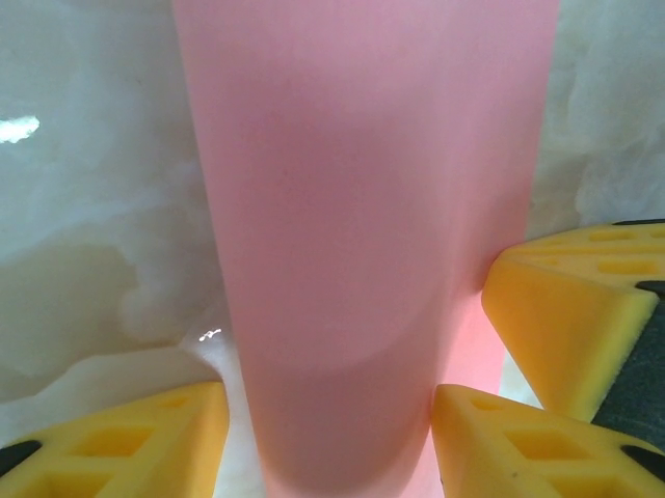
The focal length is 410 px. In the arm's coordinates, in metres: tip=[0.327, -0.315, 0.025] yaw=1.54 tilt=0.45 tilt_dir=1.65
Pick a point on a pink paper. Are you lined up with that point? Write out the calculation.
Pink paper: at (368, 129)
Spot straight below the gripper: (324, 394)
Gap right in the image ≈ 0.010 m
Gap up in the image ≈ 0.059 m
Image right, in the arm's axes = (cos(yaw), sin(yaw)) = (cos(1.54), sin(1.54)) = (0.031, 1.000)
Image up, in the arm's axes = (-sin(yaw), cos(yaw)) = (-1.000, 0.031)
Move = gap right · image right + gap up · image up = 0.010 · (0.031, 1.000) + 0.059 · (-1.000, 0.031) = (-0.059, 0.012) m
Goal = tip + move = (0.327, -0.315) + (-0.059, 0.012) = (0.268, -0.303) m
Distance to move = √((-0.059)² + 0.012²) = 0.060 m
Lined up (within 0.02 m)? 0.060 ≥ 0.02, so no
